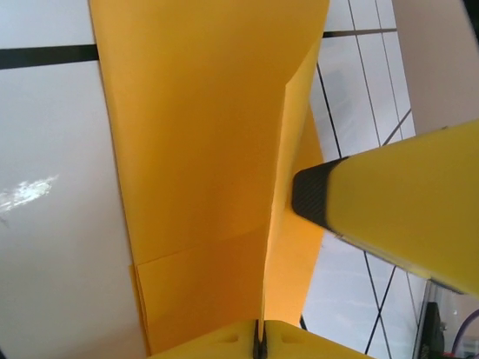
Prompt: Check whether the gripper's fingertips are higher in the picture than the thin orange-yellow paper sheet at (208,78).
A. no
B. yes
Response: A. no

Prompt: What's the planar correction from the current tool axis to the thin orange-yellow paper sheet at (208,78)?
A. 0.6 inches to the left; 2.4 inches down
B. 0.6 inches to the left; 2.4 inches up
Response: B. 0.6 inches to the left; 2.4 inches up

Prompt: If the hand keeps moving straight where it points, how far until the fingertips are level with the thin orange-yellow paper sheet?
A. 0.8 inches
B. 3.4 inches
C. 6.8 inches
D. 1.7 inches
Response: D. 1.7 inches

